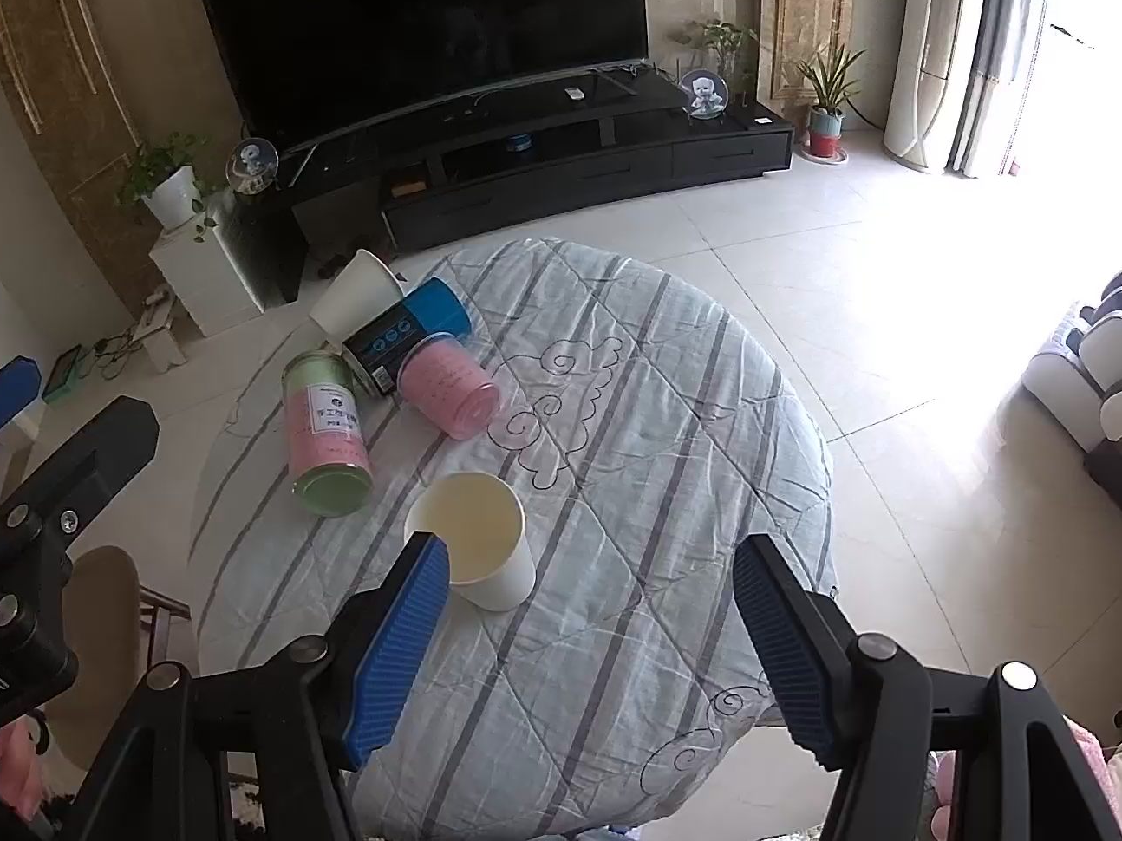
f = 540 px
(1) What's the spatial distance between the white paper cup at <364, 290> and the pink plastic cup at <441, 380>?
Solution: 16.5 centimetres
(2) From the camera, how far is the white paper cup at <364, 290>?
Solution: 49.0 centimetres
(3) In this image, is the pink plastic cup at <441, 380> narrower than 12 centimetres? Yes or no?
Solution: Yes
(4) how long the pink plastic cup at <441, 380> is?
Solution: 8.8 centimetres
